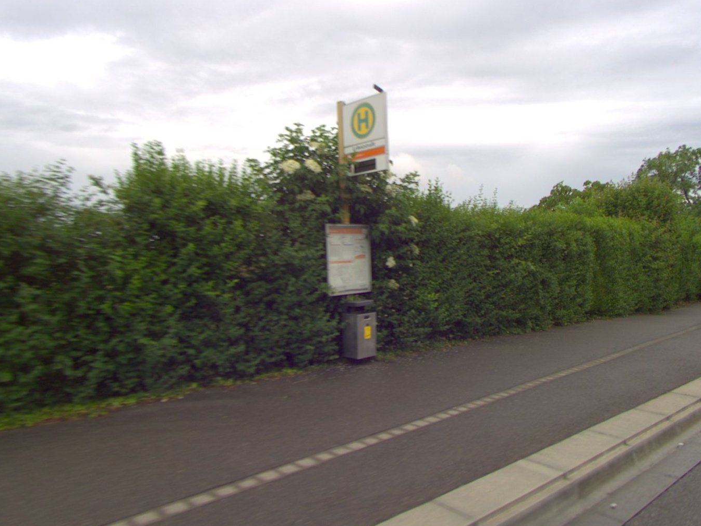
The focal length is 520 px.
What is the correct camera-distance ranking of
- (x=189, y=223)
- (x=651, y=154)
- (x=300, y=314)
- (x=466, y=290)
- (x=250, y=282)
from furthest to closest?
(x=651, y=154)
(x=466, y=290)
(x=300, y=314)
(x=250, y=282)
(x=189, y=223)

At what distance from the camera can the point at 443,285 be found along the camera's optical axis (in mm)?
8122

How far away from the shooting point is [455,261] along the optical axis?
324 inches

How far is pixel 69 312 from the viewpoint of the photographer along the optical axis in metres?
4.83

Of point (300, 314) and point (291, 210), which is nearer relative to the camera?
point (300, 314)

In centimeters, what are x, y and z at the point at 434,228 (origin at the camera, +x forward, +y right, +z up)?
(780, 125, 49)

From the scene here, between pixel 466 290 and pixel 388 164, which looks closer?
pixel 388 164

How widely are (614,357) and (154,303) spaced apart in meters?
6.27

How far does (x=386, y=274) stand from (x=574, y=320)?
611 cm

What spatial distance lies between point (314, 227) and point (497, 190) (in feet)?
17.7

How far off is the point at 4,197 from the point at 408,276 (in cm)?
504

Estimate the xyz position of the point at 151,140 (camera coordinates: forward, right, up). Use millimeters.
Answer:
(5163, -2008, 1192)

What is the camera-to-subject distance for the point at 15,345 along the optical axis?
4.14 metres

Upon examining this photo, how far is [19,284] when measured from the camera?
443 cm

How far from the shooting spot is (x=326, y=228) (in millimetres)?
6660

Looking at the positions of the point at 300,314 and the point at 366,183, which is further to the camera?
the point at 366,183

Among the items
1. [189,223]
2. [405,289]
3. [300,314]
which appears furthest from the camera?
[405,289]

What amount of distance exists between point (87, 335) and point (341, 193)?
340cm

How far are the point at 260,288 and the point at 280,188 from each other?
1.66m

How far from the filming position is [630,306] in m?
13.7

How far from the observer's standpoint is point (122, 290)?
15.6 ft

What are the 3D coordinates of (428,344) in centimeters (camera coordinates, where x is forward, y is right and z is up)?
(790, 119, -119)

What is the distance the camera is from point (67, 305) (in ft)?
15.0
